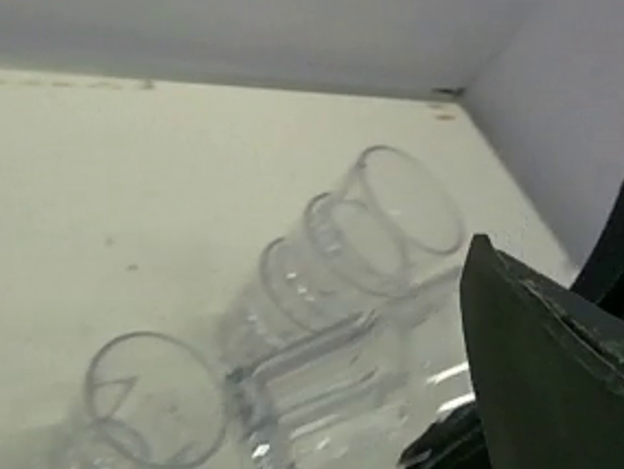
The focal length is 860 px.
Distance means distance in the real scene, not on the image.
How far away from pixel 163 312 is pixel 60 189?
0.409 ft

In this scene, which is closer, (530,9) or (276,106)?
(276,106)

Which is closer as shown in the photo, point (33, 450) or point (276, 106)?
point (33, 450)

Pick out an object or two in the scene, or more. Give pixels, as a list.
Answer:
- upright clear tumbler [134, 424]

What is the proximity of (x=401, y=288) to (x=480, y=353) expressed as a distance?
0.403m

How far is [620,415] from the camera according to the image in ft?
0.299

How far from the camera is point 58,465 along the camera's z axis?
1.663ft

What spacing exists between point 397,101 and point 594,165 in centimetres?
23.8

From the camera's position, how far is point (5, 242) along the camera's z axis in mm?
583

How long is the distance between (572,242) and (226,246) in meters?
0.501

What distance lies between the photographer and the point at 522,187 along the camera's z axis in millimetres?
1078

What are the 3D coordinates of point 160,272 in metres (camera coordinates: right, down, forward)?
(-0.114, 0.028, 0.641)

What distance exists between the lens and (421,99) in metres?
1.030

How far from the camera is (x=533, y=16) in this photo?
105.0 centimetres

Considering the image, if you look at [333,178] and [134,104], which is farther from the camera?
[333,178]

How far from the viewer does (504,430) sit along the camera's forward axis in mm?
127

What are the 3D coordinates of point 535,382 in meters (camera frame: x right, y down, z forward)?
(0.029, 0.019, 0.114)

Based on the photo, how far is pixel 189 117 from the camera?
0.774 meters
